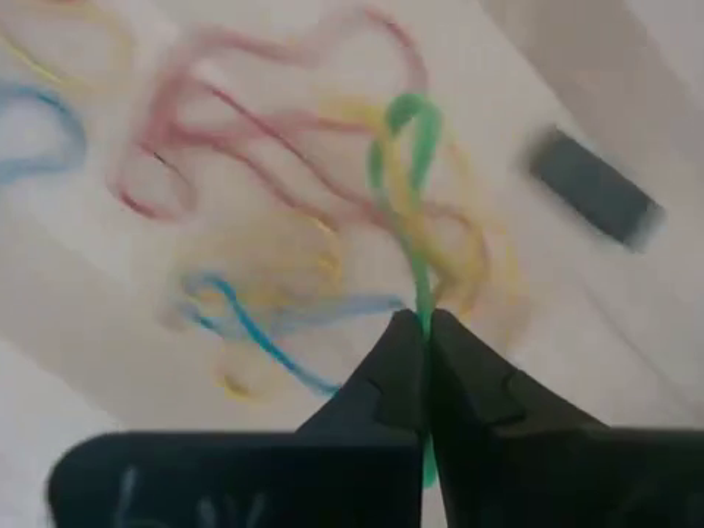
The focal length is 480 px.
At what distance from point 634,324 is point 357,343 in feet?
0.450

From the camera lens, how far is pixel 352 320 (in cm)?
21.2

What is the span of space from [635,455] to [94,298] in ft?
0.675

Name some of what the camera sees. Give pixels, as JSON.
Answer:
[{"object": "green band", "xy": [402, 147]}]

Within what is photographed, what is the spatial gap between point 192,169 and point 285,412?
11.3cm

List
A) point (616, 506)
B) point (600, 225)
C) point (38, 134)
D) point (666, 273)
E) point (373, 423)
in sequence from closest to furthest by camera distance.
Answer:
point (616, 506) < point (373, 423) < point (38, 134) < point (600, 225) < point (666, 273)

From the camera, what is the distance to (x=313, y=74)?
0.189 meters

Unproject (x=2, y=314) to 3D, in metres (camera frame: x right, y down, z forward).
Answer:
(-0.141, 0.020, 0.194)

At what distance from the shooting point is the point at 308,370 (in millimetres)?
214

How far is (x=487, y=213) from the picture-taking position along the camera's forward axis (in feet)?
0.686

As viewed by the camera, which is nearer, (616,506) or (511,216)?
(616,506)

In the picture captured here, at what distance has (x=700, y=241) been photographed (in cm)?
22.4

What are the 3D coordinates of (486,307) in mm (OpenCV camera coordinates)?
(62, 20, 218)

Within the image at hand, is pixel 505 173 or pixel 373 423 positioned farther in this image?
pixel 505 173

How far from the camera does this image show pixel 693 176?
21.7cm

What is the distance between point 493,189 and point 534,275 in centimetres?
4.5

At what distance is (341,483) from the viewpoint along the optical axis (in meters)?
0.034

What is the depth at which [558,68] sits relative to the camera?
0.200 metres
